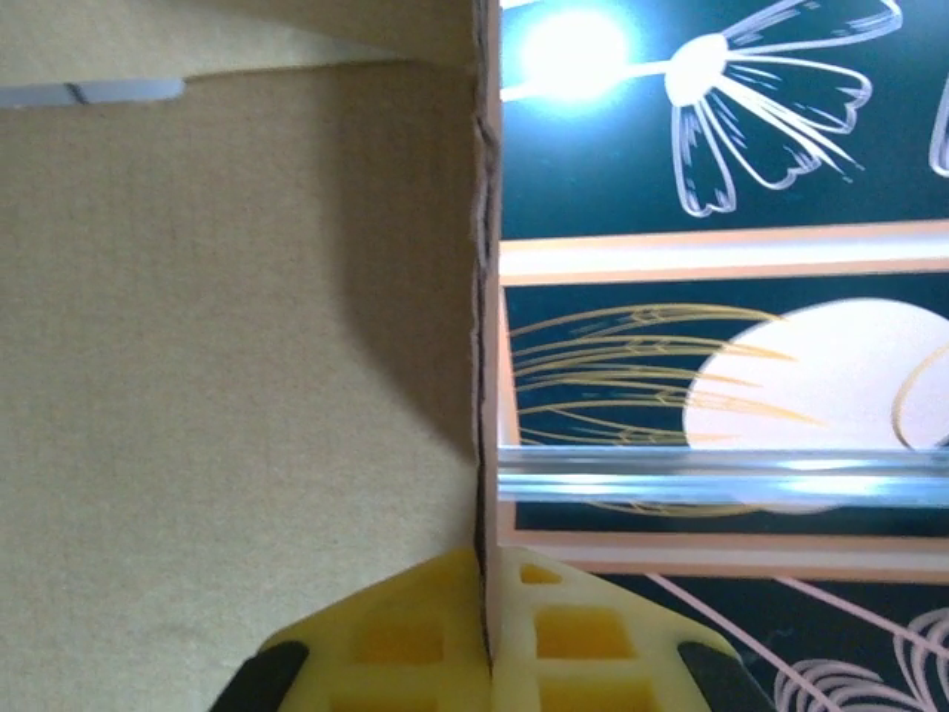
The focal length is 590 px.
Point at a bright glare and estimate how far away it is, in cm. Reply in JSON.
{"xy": [574, 55], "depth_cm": 35.9}
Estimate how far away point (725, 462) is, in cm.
59.7
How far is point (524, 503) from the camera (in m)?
0.620
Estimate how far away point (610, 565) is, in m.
0.563
